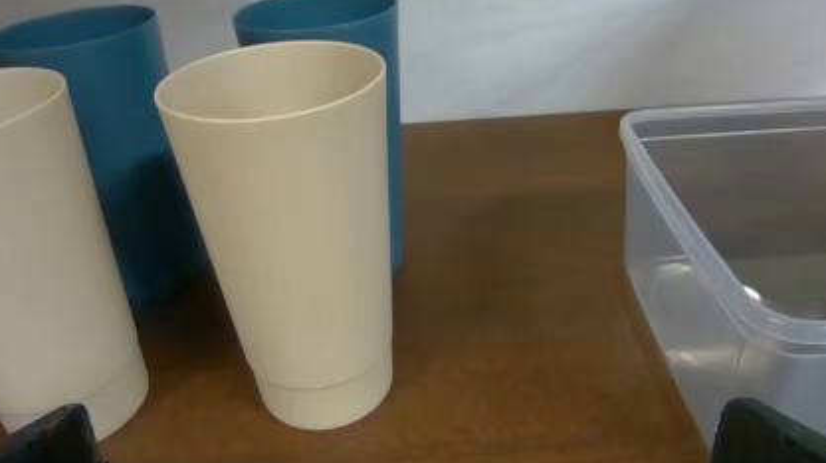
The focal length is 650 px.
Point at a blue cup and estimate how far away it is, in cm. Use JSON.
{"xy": [98, 42], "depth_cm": 32.4}
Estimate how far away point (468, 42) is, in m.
0.590
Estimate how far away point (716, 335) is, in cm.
26.1
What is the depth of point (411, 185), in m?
0.518
